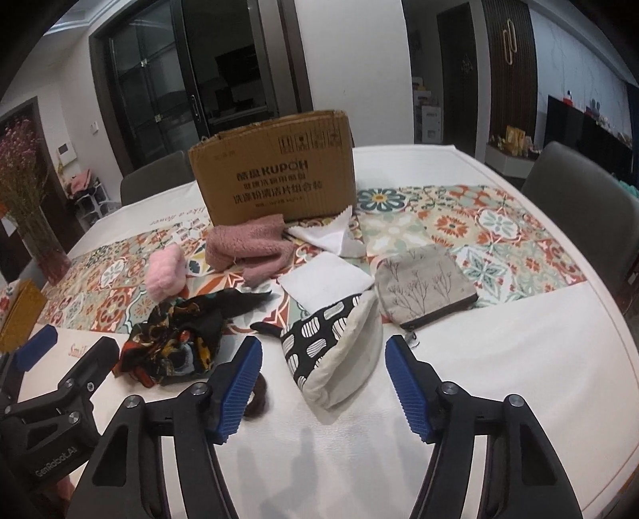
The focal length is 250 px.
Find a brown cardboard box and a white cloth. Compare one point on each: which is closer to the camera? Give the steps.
Brown cardboard box: pixel (291, 166), depth ≈ 31.1 cm
White cloth: pixel (322, 282), depth ≈ 26.8 cm
Compare the depths: 26.8 < 31.1
Answer: white cloth
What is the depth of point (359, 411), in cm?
17.0
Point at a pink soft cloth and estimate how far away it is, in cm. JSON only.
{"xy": [256, 240], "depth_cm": 29.8}
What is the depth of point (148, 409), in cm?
6.2
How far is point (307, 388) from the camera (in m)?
0.149
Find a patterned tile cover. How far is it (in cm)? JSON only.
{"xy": [511, 258], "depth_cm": 25.7}
